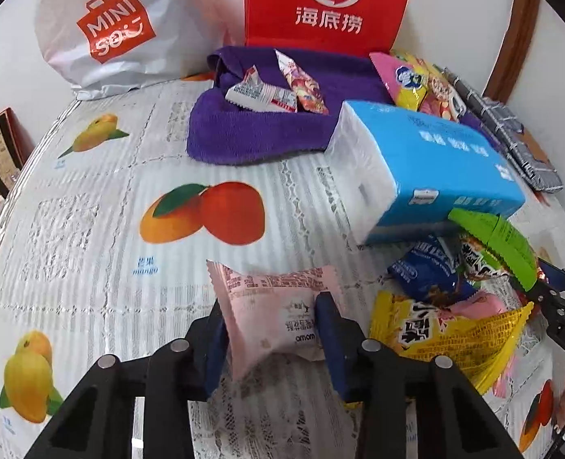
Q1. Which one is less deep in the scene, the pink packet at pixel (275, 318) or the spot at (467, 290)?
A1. the pink packet at pixel (275, 318)

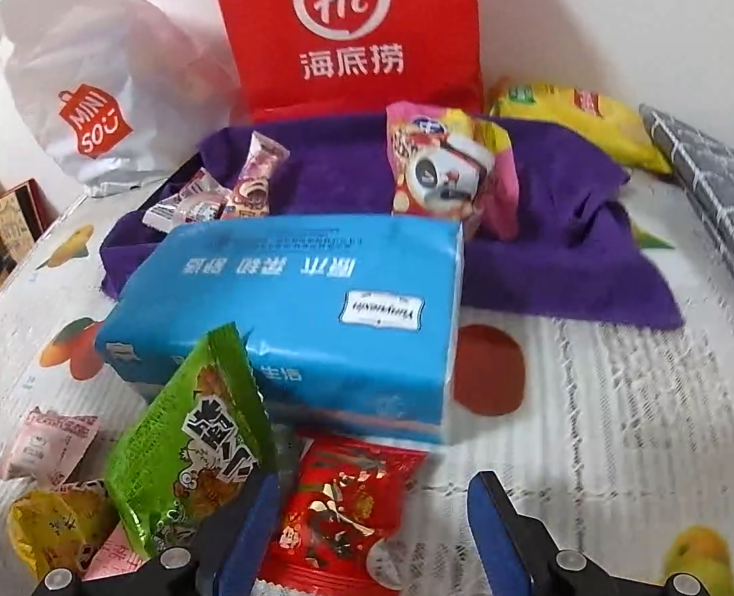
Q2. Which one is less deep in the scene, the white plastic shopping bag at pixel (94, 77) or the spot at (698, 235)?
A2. the spot at (698, 235)

